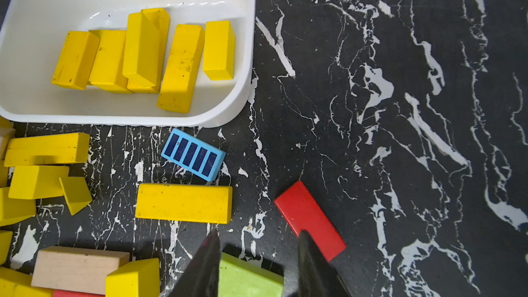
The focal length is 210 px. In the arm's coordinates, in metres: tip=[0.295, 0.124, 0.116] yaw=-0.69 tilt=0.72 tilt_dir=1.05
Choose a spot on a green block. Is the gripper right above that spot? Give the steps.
Green block: at (249, 283)
Where the gripper would land: (276, 209)
Offset right in the image: about -0.023 m
Offset up in the image: about -0.053 m
Image right, in the arm's axes = (cos(yaw), sin(yaw)) = (cos(-0.69), sin(-0.69)) = (0.771, -0.637)
Image up, in the arm's axes = (-sin(yaw), cos(yaw)) = (0.637, 0.771)
Move = offset right * image right + offset up * image up = -0.023 * (0.771, -0.637) + (-0.053) * (0.637, 0.771) = (-0.051, -0.026) m
Target = tip + move = (0.295, 0.124) + (-0.051, -0.026) = (0.244, 0.098) m
Length of the move = sqrt((-0.051)^2 + (-0.026)^2) = 0.057 m
Lined up (within 0.02 m)? 0.057 >= 0.02, so no
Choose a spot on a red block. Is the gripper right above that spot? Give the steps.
Red block: at (309, 218)
Where the gripper would land: (276, 209)
Offset right in the image: about 0.027 m
Offset up in the image: about -0.005 m
Image right, in the arm's axes = (cos(yaw), sin(yaw)) = (cos(-0.69), sin(-0.69)) = (0.771, -0.637)
Image up, in the arm's axes = (-sin(yaw), cos(yaw)) = (0.637, 0.771)
Move = offset right * image right + offset up * image up = 0.027 * (0.771, -0.637) + (-0.005) * (0.637, 0.771) = (0.018, -0.021) m
Target = tip + move = (0.295, 0.124) + (0.018, -0.021) = (0.313, 0.103) m
Length of the move = sqrt(0.018^2 + (-0.021)^2) = 0.028 m
Lined up (within 0.02 m)? 0.028 >= 0.02, so no
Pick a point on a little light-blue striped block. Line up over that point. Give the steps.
Little light-blue striped block: at (193, 154)
Where the gripper would land: (276, 209)
Offset right in the image: about -0.079 m
Offset up in the image: about 0.046 m
Image right, in the arm's axes = (cos(yaw), sin(yaw)) = (cos(-0.69), sin(-0.69)) = (0.771, -0.637)
Image up, in the arm's axes = (-sin(yaw), cos(yaw)) = (0.637, 0.771)
Move = offset right * image right + offset up * image up = -0.079 * (0.771, -0.637) + 0.046 * (0.637, 0.771) = (-0.032, 0.086) m
Target = tip + move = (0.295, 0.124) + (-0.032, 0.086) = (0.263, 0.210) m
Length of the move = sqrt((-0.032)^2 + 0.086^2) = 0.092 m
Lined up before moving (within 0.02 m)? 0.092 >= 0.02, so no
